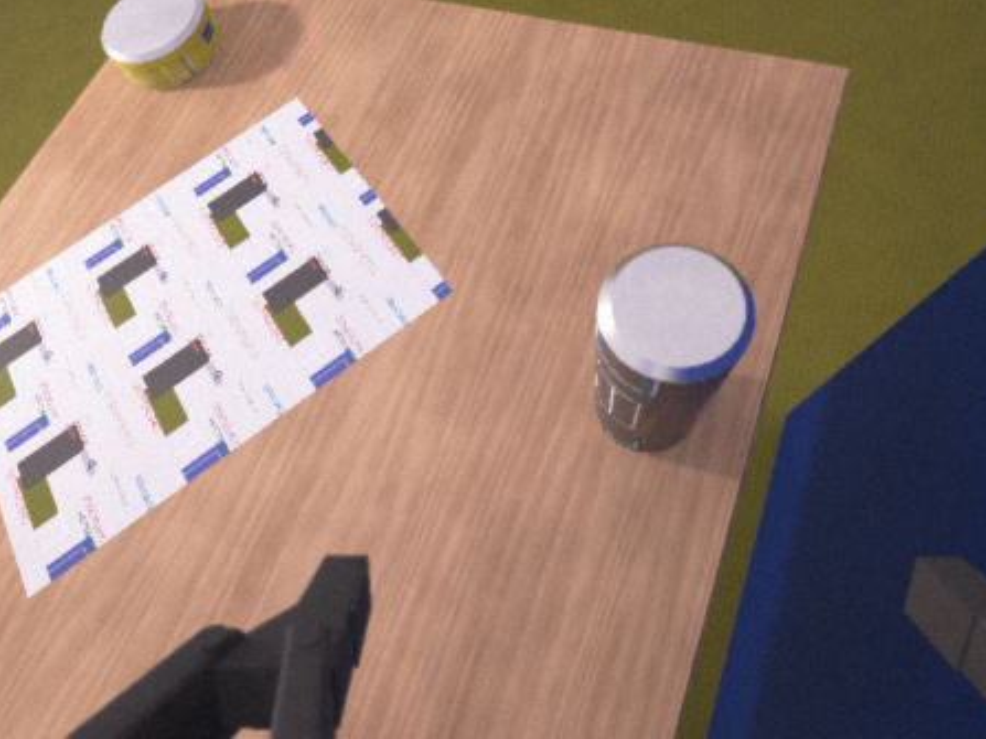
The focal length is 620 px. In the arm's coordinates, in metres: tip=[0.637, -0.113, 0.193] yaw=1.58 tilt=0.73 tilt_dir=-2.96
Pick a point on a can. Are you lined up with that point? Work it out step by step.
Can: pixel (667, 343)
Going straight down, the gripper lands at: (608, 581)
Error right in the picture ≈ 0.022 m
Error up in the picture ≈ 0.074 m
Picture right, in the arm's axes = (cos(yaw), sin(yaw)) = (cos(1.58), sin(1.58)) = (-0.009, 1.000)
Picture up, in the arm's axes = (-sin(yaw), cos(yaw)) = (-1.000, -0.009)
Move = error right × picture right + error up × picture up = 0.022 × (-0.009, 1.000) + 0.074 × (-1.000, -0.009) = (-0.074, 0.021) m
Goal = tip + move = (0.637, -0.113) + (-0.074, 0.021) = (0.563, -0.092) m
Length of the move = √((-0.074)² + 0.021²) = 0.077 m
Lined up (within 0.02 m)? 0.077 ≥ 0.02, so no
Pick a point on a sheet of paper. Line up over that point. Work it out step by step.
Sheet of paper: pixel (179, 334)
Going straight down, the gripper lands at: (608, 581)
Error right in the picture ≈ -0.260 m
Error up in the picture ≈ 0.147 m
Picture right, in the arm's axes = (cos(yaw), sin(yaw)) = (cos(1.58), sin(1.58)) = (-0.009, 1.000)
Picture up, in the arm's axes = (-sin(yaw), cos(yaw)) = (-1.000, -0.009)
Move = error right × picture right + error up × picture up = -0.260 × (-0.009, 1.000) + 0.147 × (-1.000, -0.009) = (-0.145, -0.261) m
Goal = tip + move = (0.637, -0.113) + (-0.145, -0.261) = (0.492, -0.374) m
Length of the move = √((-0.145)² + (-0.261)²) = 0.299 m
Lined up to begin with (within 0.02 m)? 0.299 ≥ 0.02, so no
